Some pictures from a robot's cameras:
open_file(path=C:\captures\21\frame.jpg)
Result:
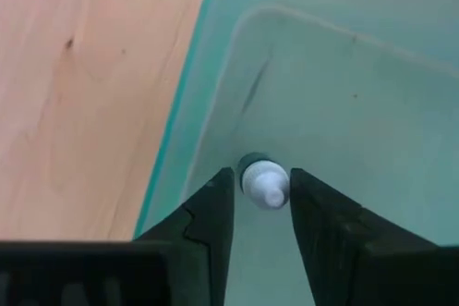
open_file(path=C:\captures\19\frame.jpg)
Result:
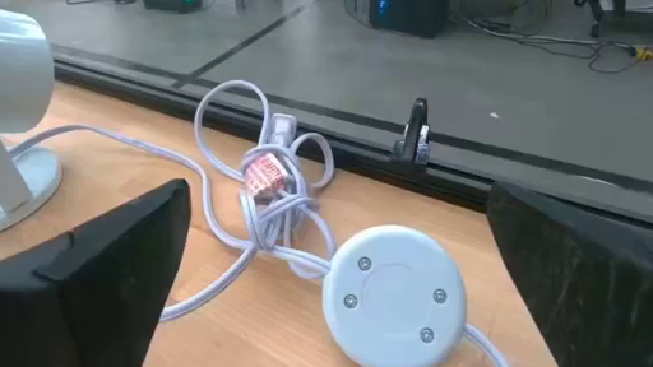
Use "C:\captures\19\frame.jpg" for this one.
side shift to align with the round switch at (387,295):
Right by 33mm.
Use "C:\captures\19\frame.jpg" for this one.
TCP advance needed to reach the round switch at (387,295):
68mm.
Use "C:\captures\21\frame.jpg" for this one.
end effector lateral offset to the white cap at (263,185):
Right by 2mm.
